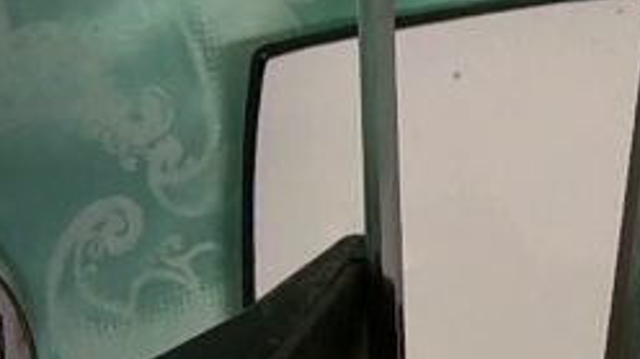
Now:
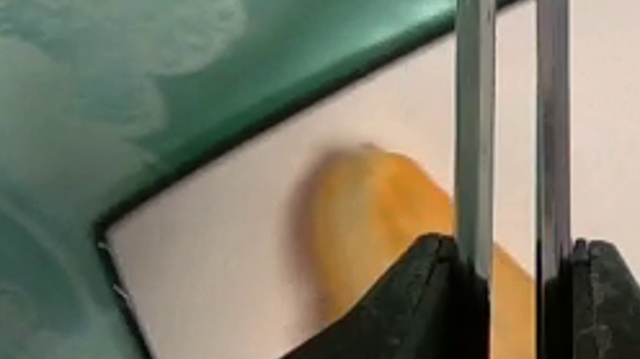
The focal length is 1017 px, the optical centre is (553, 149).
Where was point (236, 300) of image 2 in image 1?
[328, 166]
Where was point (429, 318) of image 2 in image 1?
on the gripper
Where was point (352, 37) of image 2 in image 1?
out of view
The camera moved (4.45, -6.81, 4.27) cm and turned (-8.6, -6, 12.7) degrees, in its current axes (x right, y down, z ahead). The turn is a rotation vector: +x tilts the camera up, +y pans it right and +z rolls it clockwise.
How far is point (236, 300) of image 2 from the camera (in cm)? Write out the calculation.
Match in image 1: (328, 166)
Lens distortion: small
With the camera's turn undone = (328, 166) rotated by (8.6, 6, -12.7) degrees = (428, 52)
Parallax in y = 52 - 300 = -248 px
Pixels from centre = 52 - 149 = -97 px
Depth = (focal length * move down - pixels from centre * move ahead) / parallax = (1017 * (-6.81) - (-97) * 4.27) / (-248) = (-6925.77 - (-414.19)) / (-248) = -6511.58 / (-248) = 26.3 cm
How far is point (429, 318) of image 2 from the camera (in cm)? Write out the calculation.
Match in image 1: it moves with the camera, so can't triangulate
Estimated depth ≈ 10.9 cm
